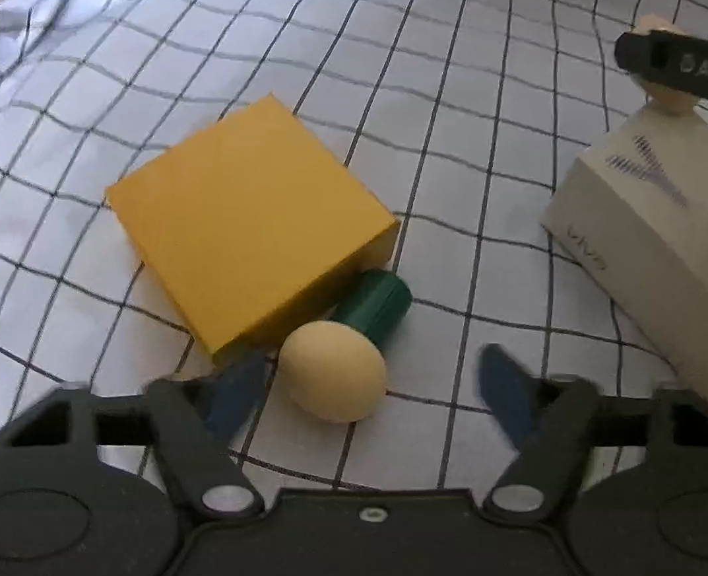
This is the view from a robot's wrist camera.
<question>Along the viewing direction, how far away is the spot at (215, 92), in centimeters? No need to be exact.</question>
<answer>24 cm</answer>
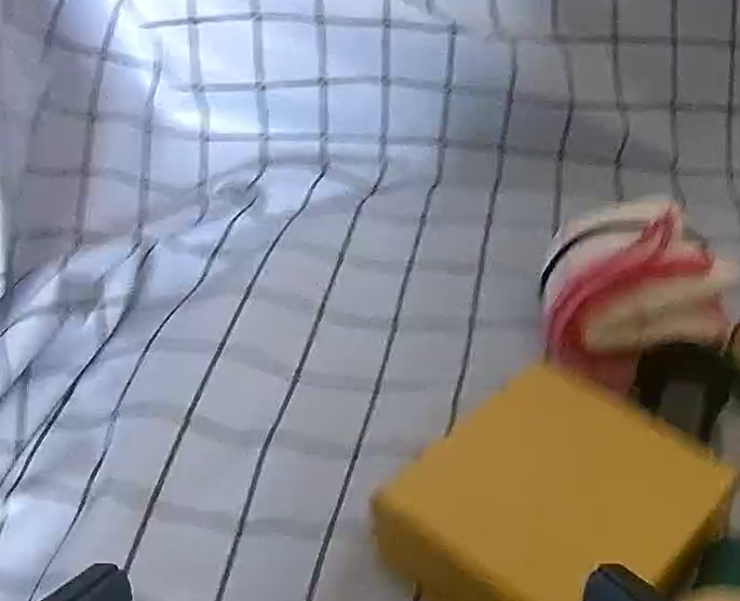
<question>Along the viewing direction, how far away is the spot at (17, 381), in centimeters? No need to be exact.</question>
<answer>32 cm</answer>
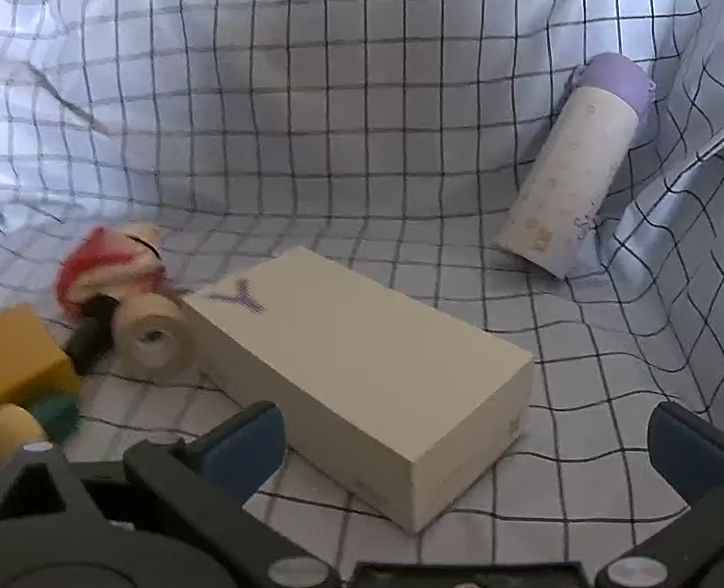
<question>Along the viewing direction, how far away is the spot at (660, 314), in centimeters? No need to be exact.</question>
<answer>36 cm</answer>
